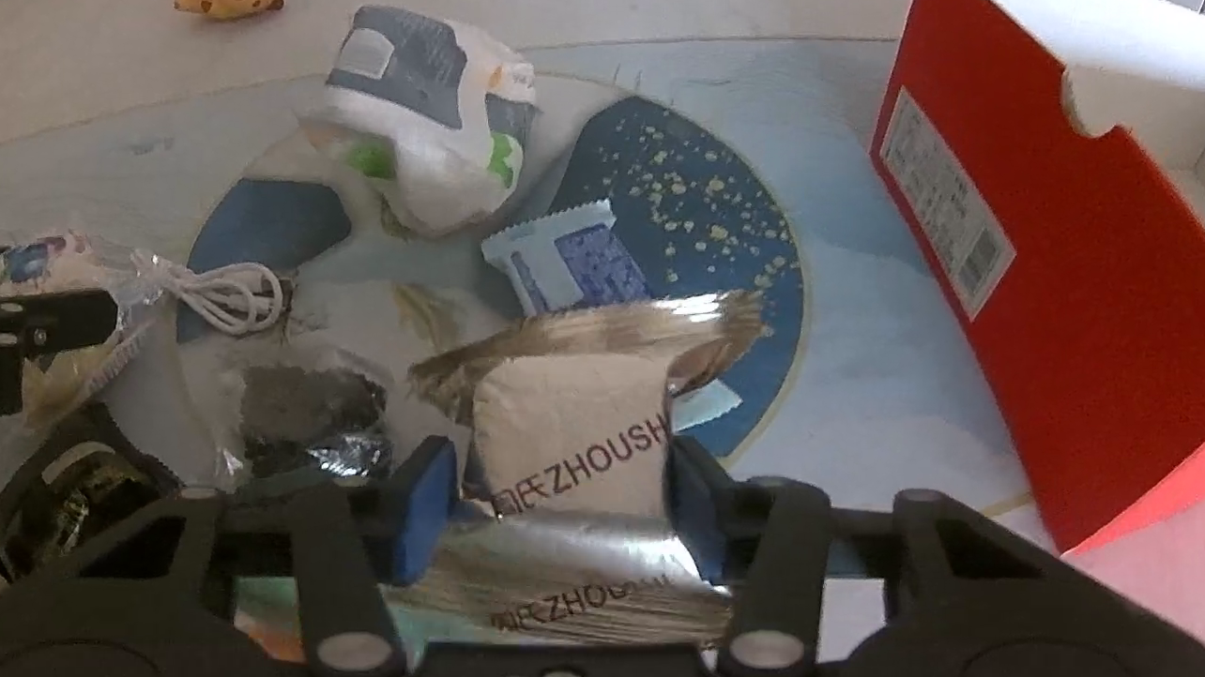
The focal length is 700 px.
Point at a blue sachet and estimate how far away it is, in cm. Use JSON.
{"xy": [571, 262], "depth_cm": 24.0}
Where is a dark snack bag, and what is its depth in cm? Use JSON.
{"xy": [312, 407], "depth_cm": 19.0}
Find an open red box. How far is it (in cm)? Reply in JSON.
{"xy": [1077, 248], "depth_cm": 17.2}
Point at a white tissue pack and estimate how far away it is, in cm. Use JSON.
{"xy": [430, 116], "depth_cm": 23.4}
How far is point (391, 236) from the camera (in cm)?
27.0
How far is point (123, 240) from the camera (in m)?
0.269
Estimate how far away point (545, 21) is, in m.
0.390
